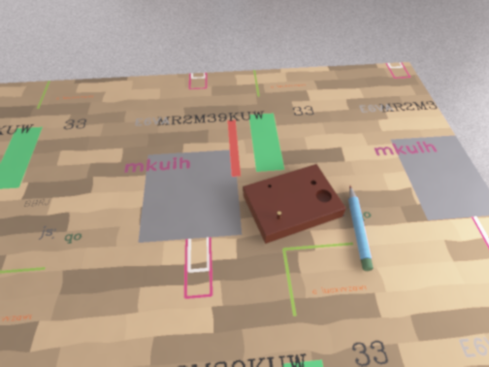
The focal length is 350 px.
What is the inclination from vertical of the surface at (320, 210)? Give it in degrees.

89 deg

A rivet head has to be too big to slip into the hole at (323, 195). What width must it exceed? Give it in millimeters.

19 mm

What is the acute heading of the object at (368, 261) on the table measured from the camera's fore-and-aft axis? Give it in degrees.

1 deg

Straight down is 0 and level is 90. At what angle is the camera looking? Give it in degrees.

37 deg

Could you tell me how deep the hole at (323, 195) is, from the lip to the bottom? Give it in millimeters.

8 mm

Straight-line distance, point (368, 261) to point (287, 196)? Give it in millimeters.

113 mm

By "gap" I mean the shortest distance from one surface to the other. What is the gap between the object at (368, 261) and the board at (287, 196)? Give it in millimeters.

9 mm

